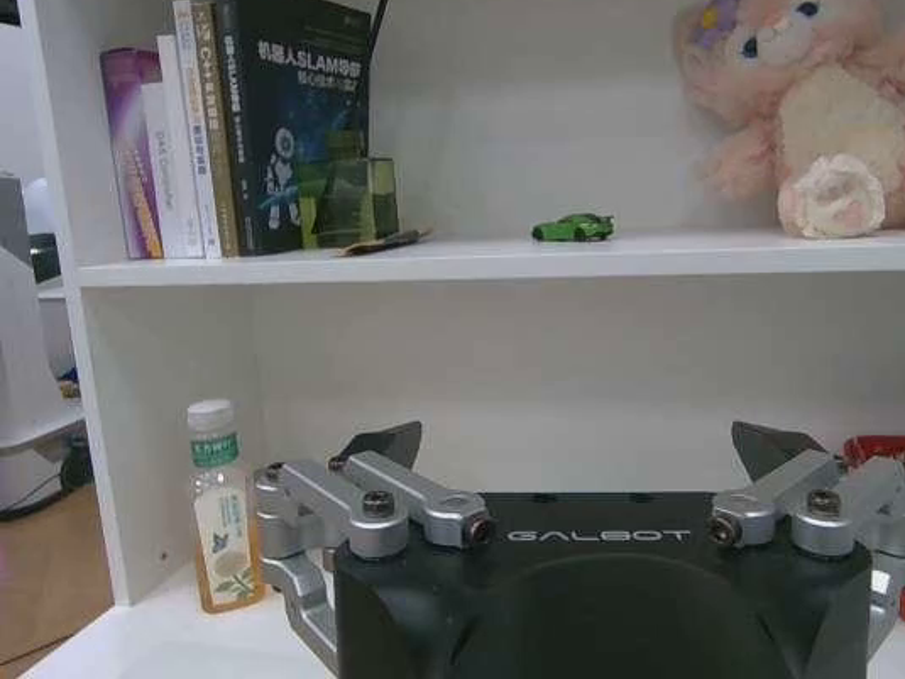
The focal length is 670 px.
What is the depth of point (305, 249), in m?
0.690
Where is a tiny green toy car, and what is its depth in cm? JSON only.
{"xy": [577, 226], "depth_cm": 60.3}
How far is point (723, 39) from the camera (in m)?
0.634
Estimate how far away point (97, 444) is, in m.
0.643
